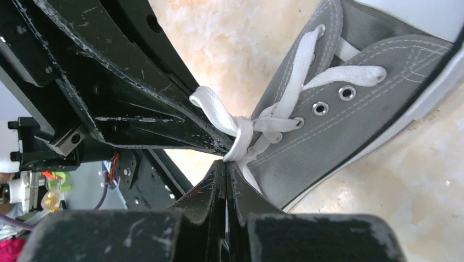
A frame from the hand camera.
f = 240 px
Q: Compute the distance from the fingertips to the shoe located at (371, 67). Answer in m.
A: My estimate: 0.096 meters.
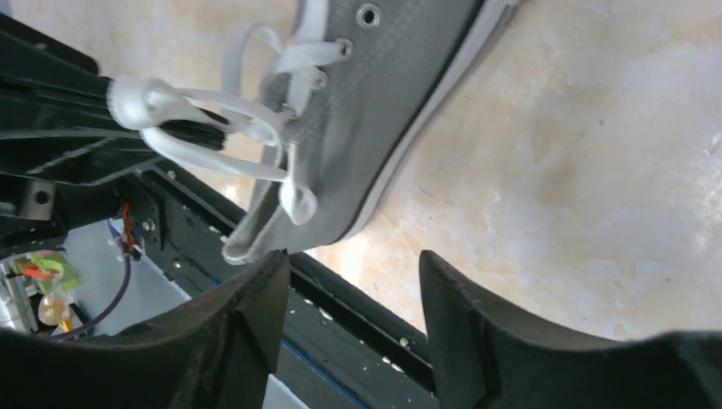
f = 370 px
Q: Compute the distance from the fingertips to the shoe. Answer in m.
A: My estimate: 0.064 meters.
